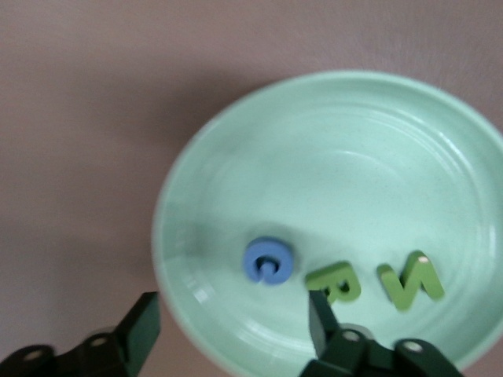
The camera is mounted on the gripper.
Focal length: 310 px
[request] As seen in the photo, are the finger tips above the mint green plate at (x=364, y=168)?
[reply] No
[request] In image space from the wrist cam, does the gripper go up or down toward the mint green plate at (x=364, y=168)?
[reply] Up
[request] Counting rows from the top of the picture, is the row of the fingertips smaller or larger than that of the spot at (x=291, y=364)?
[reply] Smaller
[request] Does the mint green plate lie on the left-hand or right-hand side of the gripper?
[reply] Right
